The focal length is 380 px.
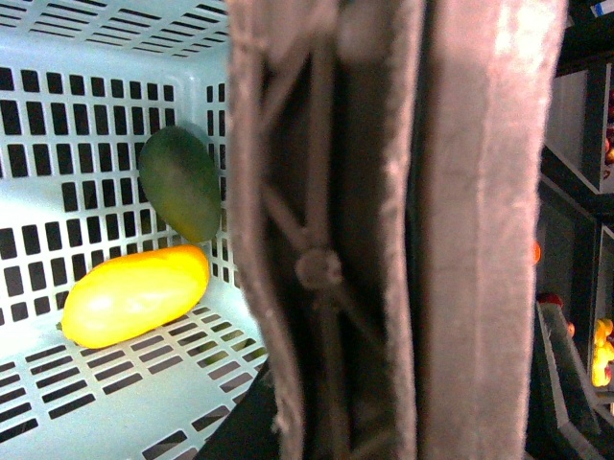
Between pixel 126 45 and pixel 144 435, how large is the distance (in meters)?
0.240

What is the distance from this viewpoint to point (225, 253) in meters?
0.328

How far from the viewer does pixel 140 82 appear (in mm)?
282

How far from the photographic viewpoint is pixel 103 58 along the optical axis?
25.7 centimetres

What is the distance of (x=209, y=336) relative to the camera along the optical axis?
11.88 inches

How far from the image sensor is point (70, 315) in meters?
0.261

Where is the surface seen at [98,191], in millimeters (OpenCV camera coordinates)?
(-147, -31, 269)

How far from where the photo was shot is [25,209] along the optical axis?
24.7 cm

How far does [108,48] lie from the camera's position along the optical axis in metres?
0.248

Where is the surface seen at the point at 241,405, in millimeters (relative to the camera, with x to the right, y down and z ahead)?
(-13, 35, 79)

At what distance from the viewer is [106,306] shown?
0.868 ft

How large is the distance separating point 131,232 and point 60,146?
0.075 meters

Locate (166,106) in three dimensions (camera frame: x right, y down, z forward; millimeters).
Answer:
(-108, -99, 294)

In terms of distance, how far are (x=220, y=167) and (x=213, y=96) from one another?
0.178ft

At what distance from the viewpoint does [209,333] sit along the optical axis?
1.007 ft

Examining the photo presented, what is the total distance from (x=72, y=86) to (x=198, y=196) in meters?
0.107

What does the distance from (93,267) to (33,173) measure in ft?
0.269

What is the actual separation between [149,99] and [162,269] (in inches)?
5.10
